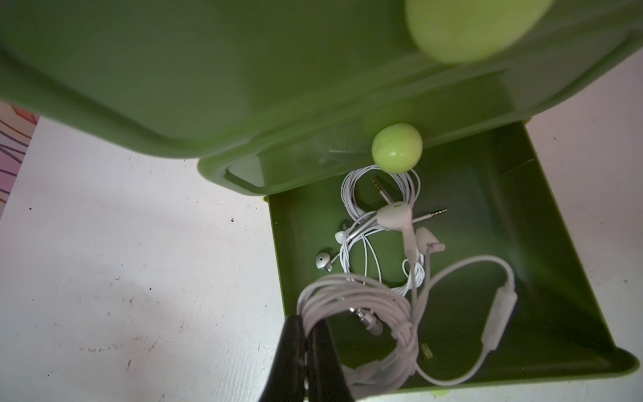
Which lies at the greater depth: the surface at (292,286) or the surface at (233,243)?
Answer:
the surface at (233,243)
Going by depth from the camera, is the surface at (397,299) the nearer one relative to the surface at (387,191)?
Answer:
yes
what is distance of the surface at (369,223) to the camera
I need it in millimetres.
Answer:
210 mm
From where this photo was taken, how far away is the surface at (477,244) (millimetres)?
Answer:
195 mm
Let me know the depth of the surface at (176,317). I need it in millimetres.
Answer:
257 mm
